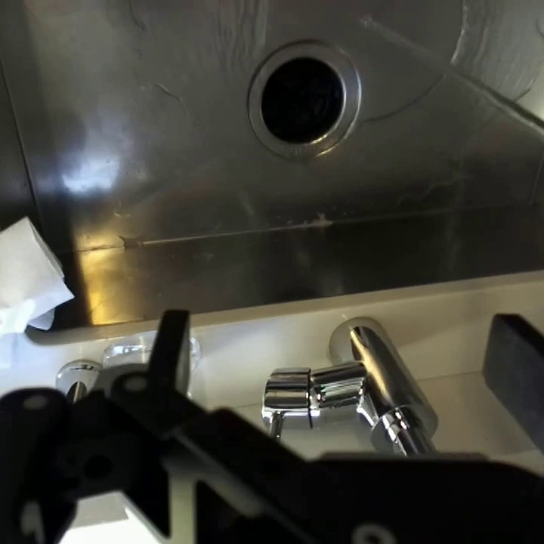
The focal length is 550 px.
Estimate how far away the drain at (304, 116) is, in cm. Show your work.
Real span ≈ 11.4 cm
Endpoints: (304, 42), (304, 157)
Span in the image = 157 - 42 = 115 px
Depth = focal length * real span / span in the image = 550 * 11.4 / 115 = 54.5 cm
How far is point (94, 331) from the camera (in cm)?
47.2
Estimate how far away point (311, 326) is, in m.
0.491
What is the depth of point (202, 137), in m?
0.565
